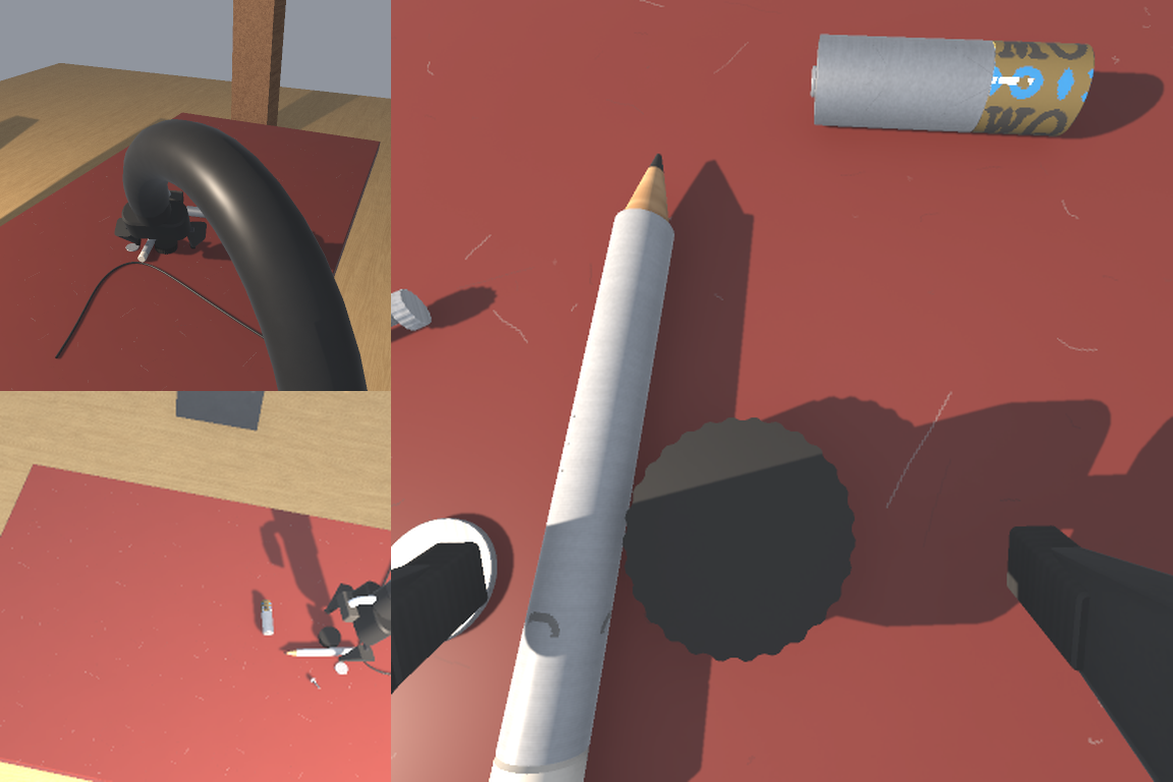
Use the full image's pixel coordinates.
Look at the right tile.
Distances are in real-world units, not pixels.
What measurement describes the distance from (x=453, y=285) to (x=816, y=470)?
10.8 cm

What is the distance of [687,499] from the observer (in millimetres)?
86

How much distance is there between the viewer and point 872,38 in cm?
11.7

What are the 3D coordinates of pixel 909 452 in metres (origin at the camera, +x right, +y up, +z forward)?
(0.029, -0.014, 0.101)

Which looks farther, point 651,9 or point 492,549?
point 651,9

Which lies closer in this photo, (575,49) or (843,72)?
(843,72)

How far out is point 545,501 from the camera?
0.099 meters

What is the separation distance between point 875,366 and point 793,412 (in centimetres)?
2.3

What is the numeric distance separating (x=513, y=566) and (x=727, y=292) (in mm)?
79

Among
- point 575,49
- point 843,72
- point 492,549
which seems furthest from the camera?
point 575,49

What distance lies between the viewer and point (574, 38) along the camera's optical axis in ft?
0.494

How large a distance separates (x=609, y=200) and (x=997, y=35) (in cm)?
13.6

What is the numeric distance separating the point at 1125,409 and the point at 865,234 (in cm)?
7.6

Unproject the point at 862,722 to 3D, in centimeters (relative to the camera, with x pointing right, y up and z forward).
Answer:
(1.5, -6.3, 8.4)

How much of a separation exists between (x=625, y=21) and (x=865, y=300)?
0.133 m

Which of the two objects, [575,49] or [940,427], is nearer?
[940,427]

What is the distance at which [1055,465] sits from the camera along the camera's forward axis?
9.9 centimetres

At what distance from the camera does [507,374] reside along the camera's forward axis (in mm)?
110

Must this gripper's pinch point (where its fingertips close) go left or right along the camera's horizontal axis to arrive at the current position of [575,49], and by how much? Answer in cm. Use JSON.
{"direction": "left", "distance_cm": 6.1}

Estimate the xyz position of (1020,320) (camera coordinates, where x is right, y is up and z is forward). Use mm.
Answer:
(59, 18, 112)

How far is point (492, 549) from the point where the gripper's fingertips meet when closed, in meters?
0.056

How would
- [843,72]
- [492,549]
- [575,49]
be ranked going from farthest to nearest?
1. [575,49]
2. [843,72]
3. [492,549]

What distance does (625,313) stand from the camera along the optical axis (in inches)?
3.87

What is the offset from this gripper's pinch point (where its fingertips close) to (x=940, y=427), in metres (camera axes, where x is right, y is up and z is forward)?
(0.044, 0.024, 0.020)

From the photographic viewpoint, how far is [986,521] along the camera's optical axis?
0.096 meters

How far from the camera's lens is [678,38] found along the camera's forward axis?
149 millimetres
